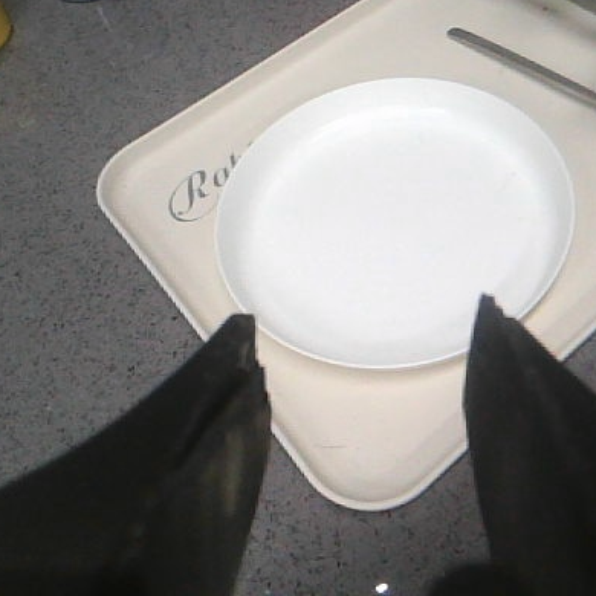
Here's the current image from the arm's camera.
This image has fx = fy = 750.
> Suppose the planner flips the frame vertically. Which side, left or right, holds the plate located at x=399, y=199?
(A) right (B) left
A
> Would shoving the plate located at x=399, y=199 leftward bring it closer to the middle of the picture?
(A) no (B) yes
B
